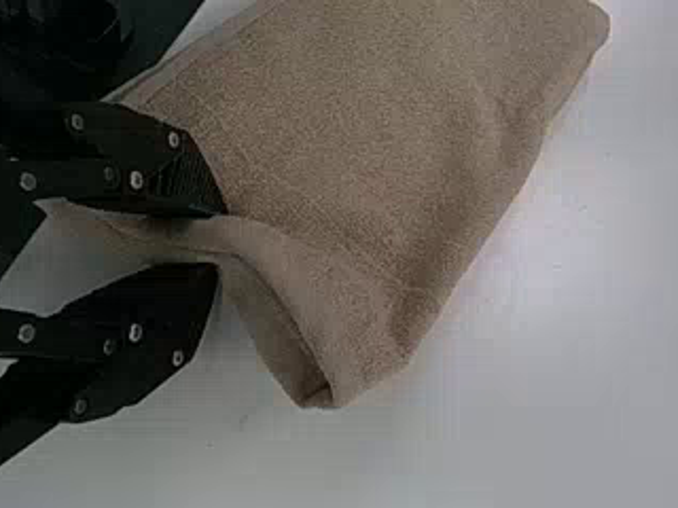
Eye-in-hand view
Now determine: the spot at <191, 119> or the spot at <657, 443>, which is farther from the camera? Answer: The spot at <657, 443>.
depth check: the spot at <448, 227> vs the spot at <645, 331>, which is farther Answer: The spot at <645, 331>.
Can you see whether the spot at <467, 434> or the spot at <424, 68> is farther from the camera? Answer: The spot at <424, 68>.
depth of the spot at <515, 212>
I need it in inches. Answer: Approximately 10.8 inches.
